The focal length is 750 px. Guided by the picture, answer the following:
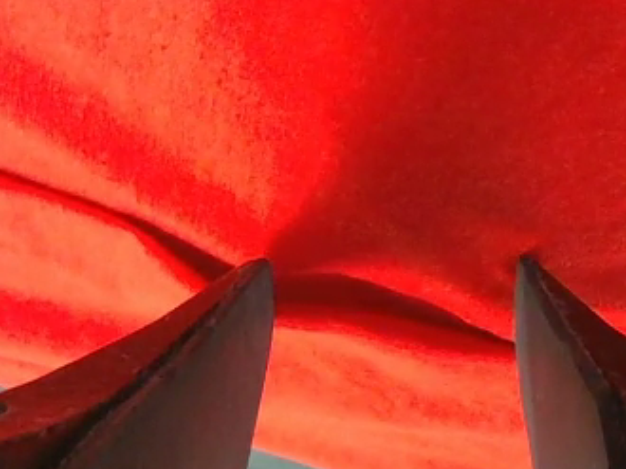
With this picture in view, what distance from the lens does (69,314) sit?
199 millimetres

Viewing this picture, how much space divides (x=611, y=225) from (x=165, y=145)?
0.077 metres

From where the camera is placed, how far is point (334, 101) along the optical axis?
11.5 cm

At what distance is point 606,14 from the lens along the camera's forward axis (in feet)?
0.295

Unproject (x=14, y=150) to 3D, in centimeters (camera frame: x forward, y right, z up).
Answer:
(14.7, -5.5, 1.6)

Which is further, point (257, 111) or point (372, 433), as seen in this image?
point (372, 433)

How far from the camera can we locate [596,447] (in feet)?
0.249

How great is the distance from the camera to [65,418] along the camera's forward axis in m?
0.077

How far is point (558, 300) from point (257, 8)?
6.4cm

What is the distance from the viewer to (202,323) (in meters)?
0.112

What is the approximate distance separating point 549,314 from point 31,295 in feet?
0.445

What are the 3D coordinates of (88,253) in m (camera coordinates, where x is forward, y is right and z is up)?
(0.170, -0.048, -0.004)

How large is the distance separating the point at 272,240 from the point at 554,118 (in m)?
0.064

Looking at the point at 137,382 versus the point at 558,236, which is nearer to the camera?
the point at 137,382

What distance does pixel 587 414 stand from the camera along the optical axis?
3.20 inches

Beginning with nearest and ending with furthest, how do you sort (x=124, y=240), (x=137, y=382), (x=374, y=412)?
(x=137, y=382) < (x=124, y=240) < (x=374, y=412)

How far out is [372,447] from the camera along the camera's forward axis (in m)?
0.213

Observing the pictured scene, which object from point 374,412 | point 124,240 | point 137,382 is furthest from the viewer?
point 374,412

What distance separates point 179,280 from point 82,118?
0.148ft

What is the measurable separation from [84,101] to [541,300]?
0.271 ft

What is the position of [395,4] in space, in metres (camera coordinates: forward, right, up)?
(0.098, 0.011, 0.031)

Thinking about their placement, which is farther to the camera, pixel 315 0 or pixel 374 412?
pixel 374 412

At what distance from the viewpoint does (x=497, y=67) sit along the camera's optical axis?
0.102 m
